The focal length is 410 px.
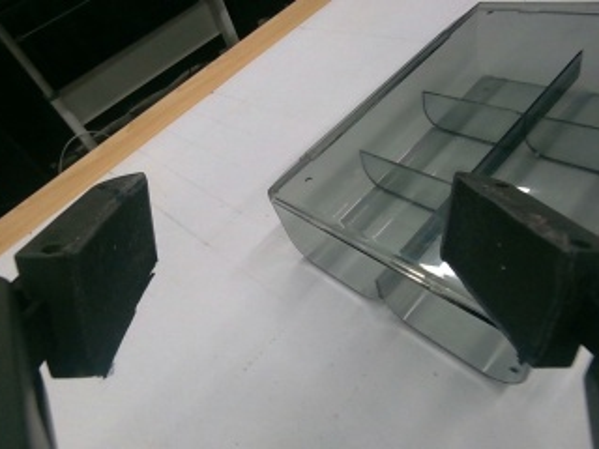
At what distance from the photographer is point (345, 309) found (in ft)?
0.637

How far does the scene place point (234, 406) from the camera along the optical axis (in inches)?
6.98

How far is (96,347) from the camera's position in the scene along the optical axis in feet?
0.249

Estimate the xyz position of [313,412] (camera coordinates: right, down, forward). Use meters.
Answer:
(0.006, 0.078, 0.167)

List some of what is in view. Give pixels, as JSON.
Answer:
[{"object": "smoky clear plastic compartment box", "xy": [480, 169]}]

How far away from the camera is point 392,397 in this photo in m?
0.163

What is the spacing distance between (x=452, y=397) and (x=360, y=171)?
0.123 meters

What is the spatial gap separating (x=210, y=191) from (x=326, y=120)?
0.099 metres

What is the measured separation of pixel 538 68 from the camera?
0.817ft

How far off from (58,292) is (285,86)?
31.2 cm

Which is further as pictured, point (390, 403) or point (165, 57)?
point (165, 57)

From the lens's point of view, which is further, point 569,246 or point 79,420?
point 79,420

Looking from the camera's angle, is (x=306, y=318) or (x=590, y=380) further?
(x=306, y=318)

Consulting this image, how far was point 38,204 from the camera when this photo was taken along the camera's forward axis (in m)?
0.375

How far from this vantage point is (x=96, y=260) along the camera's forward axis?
0.075 meters

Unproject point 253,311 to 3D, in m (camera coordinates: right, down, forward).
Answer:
(-0.024, 0.045, 0.208)

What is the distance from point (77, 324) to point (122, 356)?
0.158 meters

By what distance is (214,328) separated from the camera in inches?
8.16
